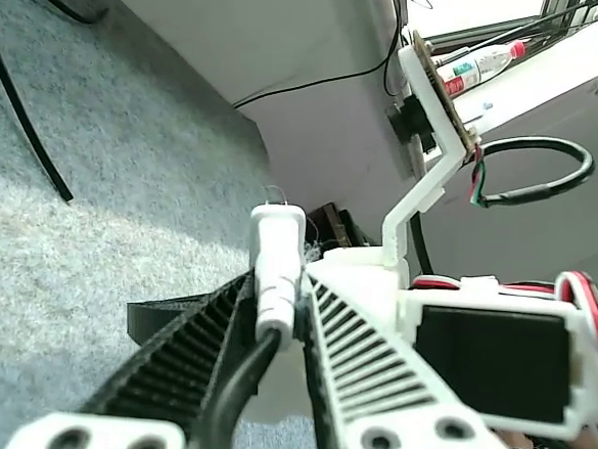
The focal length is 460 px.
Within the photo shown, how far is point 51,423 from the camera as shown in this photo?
7.2 centimetres

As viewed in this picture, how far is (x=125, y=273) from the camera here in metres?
0.260

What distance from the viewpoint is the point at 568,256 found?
1.424 metres

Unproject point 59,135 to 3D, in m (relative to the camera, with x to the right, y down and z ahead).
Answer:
(-0.137, -0.051, 0.262)

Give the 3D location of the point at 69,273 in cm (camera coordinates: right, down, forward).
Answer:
(-11.2, 2.4, 22.3)

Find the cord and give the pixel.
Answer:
(233,387)

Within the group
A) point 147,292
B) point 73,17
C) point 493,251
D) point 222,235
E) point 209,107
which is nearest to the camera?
point 147,292

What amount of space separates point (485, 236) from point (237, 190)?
109.8cm

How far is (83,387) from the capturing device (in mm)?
202

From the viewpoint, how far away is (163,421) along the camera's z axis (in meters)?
0.080

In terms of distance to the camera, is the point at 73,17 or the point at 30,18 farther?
the point at 73,17

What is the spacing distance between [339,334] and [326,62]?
0.659 m

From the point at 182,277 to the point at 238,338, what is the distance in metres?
0.217

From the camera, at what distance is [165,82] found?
0.445 m

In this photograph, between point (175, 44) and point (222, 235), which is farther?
point (175, 44)

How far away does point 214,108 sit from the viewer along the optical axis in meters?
0.555

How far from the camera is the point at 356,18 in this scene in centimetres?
64.0

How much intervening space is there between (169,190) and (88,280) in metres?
0.132

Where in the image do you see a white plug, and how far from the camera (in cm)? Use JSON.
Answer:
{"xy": [277, 242], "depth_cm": 12.4}
